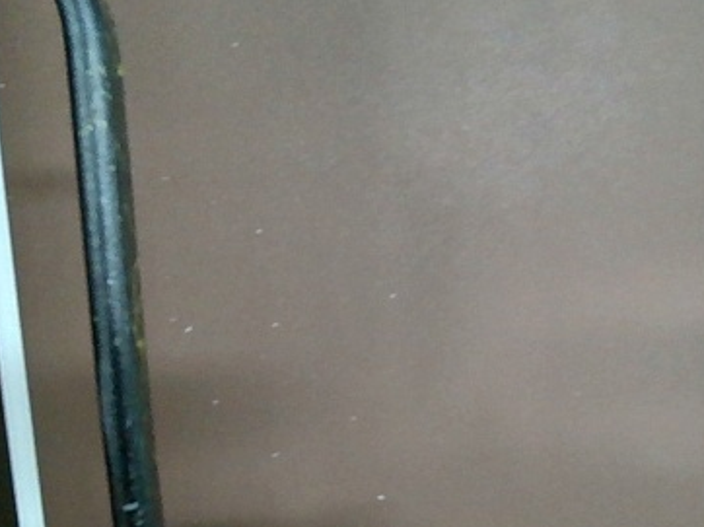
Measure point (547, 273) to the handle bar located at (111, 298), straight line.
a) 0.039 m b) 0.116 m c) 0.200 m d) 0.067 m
c
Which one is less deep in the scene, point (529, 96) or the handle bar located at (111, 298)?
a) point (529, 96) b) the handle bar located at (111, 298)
b
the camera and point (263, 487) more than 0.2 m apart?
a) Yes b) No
a
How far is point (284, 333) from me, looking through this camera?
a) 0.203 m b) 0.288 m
b
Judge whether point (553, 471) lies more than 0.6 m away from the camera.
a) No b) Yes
a
